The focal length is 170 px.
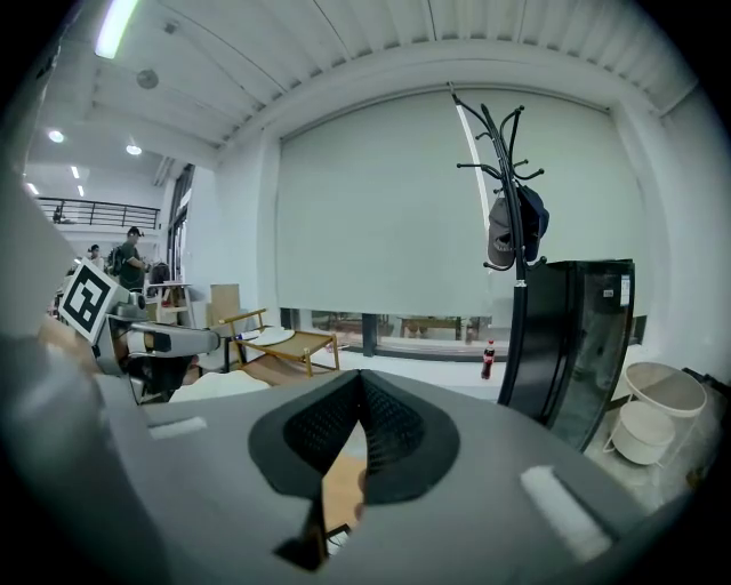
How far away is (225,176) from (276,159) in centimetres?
82.0

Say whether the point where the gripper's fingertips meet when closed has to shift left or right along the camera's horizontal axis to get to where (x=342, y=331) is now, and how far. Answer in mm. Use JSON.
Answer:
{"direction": "left", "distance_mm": 173}

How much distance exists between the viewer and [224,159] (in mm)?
1579

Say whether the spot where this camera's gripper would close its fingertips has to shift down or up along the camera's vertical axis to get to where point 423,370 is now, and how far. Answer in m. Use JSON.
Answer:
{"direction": "down", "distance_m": 0.483}

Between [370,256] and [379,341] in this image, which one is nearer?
[370,256]

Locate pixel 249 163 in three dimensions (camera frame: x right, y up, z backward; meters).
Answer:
(-1.159, 1.277, -1.353)

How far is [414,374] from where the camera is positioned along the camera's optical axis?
1000mm

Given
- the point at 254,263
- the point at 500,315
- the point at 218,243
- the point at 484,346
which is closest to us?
the point at 500,315

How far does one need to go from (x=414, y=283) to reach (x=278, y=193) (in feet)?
4.960

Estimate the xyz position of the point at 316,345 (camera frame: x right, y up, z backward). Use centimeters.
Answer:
(-22.9, -28.6, -82.4)

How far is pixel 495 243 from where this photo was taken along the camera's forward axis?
558 mm

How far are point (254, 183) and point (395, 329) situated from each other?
1817mm

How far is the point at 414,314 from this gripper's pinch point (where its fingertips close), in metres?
1.049

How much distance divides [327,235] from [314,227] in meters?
0.146

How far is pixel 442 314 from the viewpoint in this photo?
1024 mm

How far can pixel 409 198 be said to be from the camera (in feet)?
3.408

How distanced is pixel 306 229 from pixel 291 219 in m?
0.208

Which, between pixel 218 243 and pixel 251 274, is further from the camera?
pixel 218 243

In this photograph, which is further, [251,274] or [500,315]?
[251,274]

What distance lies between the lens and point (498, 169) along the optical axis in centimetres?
79.8

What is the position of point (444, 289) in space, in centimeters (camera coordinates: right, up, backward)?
(50.7, -0.7, -100.8)

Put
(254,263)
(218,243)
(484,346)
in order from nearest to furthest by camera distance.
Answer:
(484,346), (254,263), (218,243)

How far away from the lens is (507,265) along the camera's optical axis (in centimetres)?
54.9

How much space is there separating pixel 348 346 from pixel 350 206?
1.108 m

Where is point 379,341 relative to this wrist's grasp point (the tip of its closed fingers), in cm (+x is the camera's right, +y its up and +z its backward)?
(14.2, -36.5, -122.7)

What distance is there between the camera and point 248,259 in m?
1.375

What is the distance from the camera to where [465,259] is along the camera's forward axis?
3.114 feet
